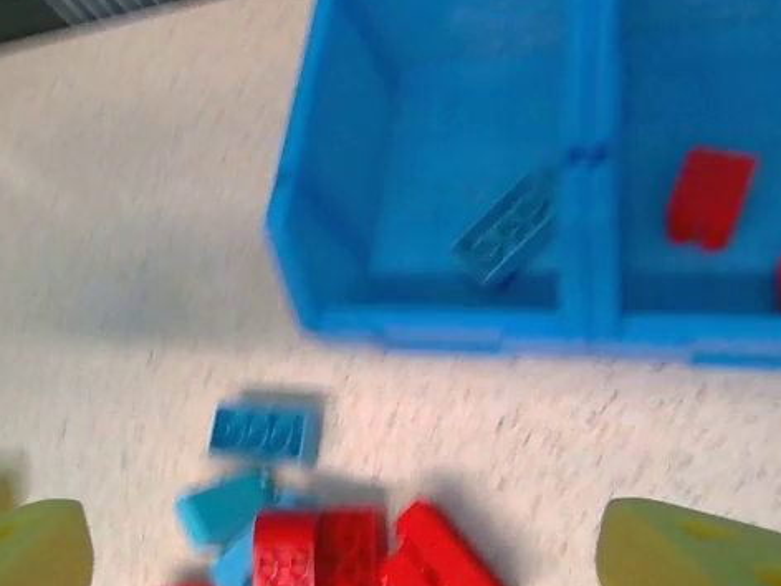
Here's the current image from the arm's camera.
how long is the red lego at (x=712, y=191)
Use a full sentence.

Tip to tip, the red lego at (x=712, y=191) measures about 4.7 cm.

